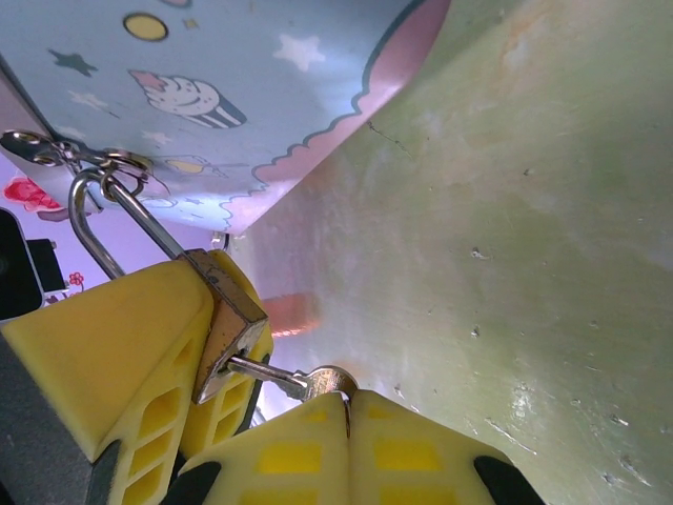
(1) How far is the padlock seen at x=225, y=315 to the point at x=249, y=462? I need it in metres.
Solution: Around 0.035 metres, point to point.
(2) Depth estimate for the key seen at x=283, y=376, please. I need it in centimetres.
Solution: Somewhere near 10.7 centimetres.
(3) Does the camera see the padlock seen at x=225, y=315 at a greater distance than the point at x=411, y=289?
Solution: No
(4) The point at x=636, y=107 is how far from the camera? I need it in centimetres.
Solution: It's 6.9 centimetres away.
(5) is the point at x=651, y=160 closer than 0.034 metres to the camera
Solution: No
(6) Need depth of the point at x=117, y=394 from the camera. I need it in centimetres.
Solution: The point at x=117, y=394 sits about 8.0 centimetres away.
